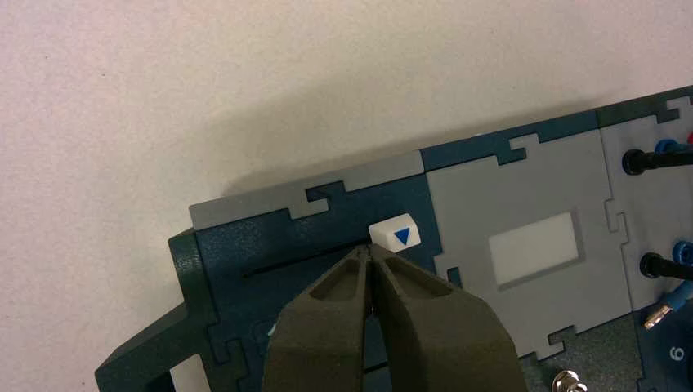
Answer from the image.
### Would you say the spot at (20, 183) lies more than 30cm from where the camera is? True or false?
False

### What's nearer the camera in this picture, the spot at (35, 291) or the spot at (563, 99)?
The spot at (35, 291) is nearer.

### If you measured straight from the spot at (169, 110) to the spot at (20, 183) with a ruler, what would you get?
Approximately 9.0cm.

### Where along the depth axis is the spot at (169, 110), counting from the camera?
That's 21.4cm.

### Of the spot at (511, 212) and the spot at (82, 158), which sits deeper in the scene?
The spot at (82, 158) is the farther one.

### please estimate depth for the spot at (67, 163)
It's 20.3cm away.

